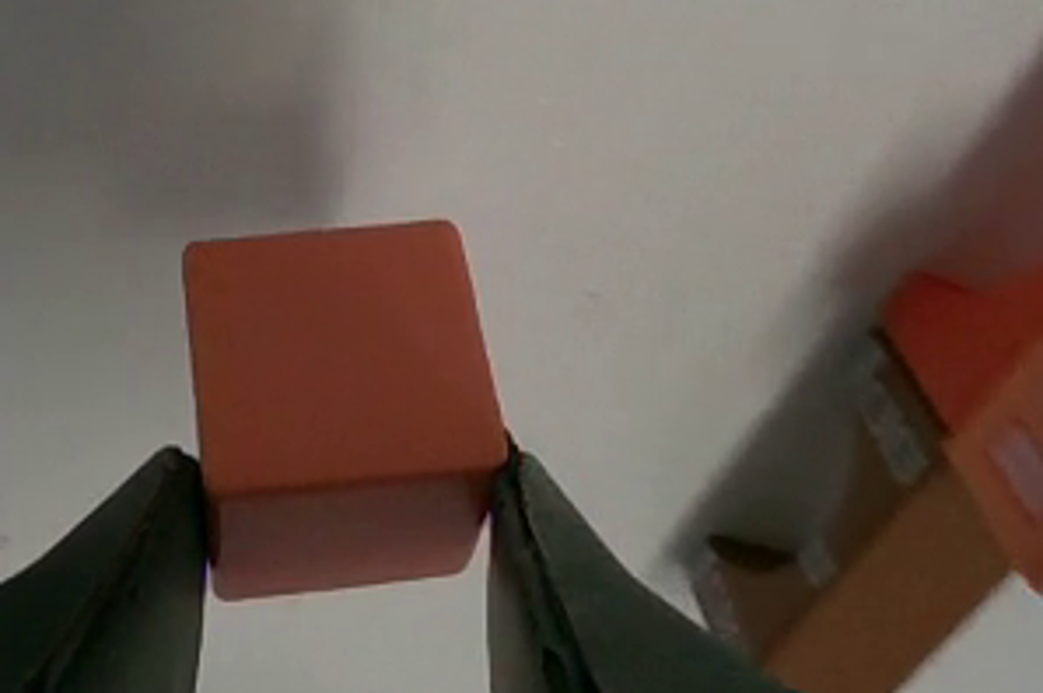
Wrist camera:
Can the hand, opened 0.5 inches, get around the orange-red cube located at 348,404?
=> no
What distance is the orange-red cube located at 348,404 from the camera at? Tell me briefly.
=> Estimated at 5.4 inches.
